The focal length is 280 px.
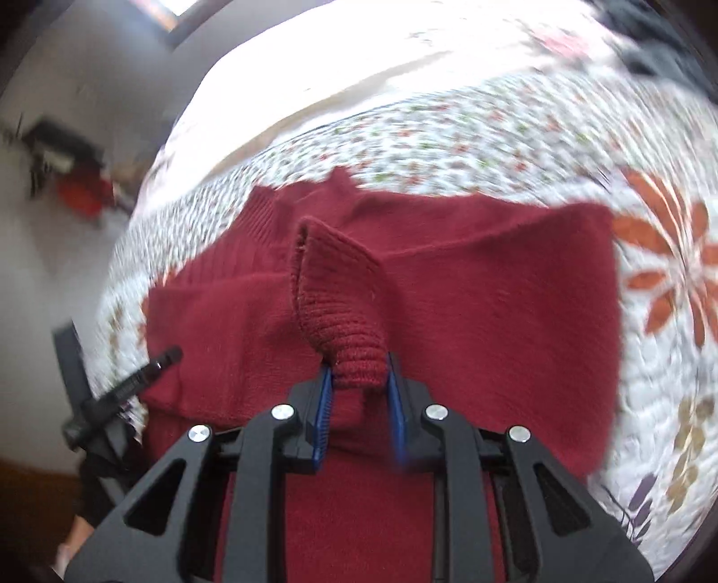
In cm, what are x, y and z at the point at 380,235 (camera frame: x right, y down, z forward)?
(1.6, -4.6, 21.0)

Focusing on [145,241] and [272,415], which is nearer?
[272,415]

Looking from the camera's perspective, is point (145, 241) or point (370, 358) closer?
point (370, 358)

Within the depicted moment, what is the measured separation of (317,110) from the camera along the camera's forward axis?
1.058 ft

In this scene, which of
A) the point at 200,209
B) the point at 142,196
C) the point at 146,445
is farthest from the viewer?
the point at 142,196

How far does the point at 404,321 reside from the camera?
0.177 metres

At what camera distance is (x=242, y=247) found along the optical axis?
0.274 metres

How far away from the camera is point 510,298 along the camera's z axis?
0.150 meters

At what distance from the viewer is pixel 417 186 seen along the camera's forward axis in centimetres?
22.5

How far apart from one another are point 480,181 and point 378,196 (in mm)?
90

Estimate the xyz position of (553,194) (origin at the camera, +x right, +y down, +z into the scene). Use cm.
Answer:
(15.0, -7.8, 16.6)

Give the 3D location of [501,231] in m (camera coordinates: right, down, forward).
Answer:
(0.092, -0.041, 0.159)

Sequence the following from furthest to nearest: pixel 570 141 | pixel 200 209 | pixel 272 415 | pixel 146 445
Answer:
pixel 200 209 → pixel 146 445 → pixel 570 141 → pixel 272 415

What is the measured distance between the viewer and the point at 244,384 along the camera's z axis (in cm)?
19.9

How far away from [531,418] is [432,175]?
20.6 centimetres

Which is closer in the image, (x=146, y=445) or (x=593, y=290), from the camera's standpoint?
(x=593, y=290)

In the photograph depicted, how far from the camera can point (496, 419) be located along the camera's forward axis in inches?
5.24

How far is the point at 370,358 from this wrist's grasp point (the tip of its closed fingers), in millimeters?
22

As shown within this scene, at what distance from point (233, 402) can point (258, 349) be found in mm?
51

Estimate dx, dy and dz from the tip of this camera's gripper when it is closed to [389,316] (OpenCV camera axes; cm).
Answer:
(1.7, -2.2, 4.9)

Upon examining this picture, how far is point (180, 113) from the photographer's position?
56.84 inches

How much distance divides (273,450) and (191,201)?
0.484 m

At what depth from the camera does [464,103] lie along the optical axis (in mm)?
227

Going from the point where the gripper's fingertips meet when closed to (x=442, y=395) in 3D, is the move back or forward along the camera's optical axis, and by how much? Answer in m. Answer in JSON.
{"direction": "forward", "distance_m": 0.023}

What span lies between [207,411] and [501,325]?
25.1 cm

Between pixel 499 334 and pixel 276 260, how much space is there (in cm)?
19.7

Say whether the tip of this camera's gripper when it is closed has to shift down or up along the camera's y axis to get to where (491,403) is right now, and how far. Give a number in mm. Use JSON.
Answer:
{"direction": "down", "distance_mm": 26}
